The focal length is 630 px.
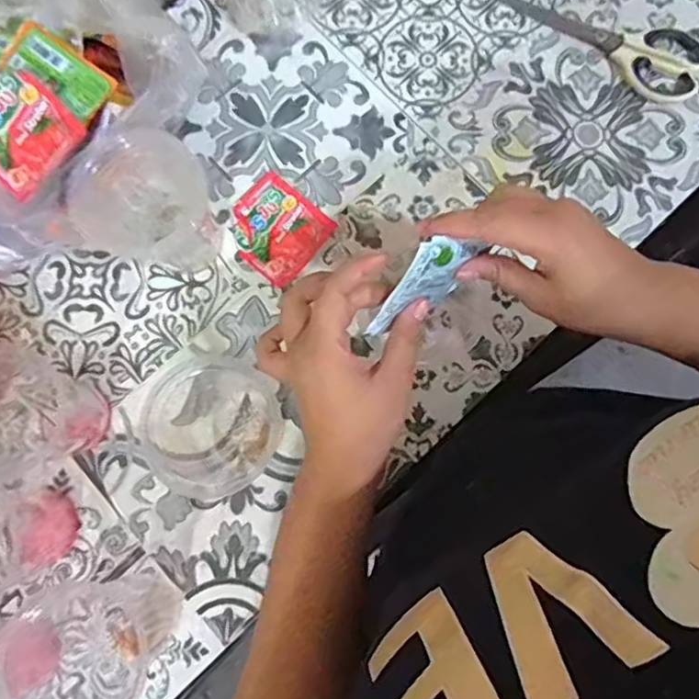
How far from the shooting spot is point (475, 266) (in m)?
0.370

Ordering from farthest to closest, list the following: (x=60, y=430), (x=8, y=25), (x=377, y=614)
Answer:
(x=60, y=430), (x=8, y=25), (x=377, y=614)

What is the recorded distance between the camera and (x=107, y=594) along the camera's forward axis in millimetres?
509

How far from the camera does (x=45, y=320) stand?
55.1cm

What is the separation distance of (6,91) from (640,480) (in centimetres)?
46.3

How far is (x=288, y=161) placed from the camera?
551 mm

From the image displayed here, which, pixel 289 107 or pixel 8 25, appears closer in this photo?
pixel 8 25

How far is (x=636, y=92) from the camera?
1.760 feet

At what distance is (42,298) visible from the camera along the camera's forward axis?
553mm

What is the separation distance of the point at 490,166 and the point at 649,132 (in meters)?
0.147

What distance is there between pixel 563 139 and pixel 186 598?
488 mm

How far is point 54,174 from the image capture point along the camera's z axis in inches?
17.17

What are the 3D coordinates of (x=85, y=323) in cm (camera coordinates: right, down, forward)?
(-22.0, -2.3, 54.6)

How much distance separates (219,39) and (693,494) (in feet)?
1.787

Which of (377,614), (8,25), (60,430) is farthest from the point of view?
(60,430)

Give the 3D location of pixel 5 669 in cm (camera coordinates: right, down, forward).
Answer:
(-25.3, 23.5, 50.7)

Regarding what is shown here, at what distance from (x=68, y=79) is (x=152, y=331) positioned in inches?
7.91

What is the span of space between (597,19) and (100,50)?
1.430ft

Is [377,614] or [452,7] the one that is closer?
[377,614]

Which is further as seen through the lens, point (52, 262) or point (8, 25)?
point (52, 262)

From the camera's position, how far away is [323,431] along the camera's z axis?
1.163ft

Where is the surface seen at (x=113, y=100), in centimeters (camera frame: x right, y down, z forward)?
(-16.7, -17.8, 44.9)

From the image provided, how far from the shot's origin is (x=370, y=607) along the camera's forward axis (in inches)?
13.92
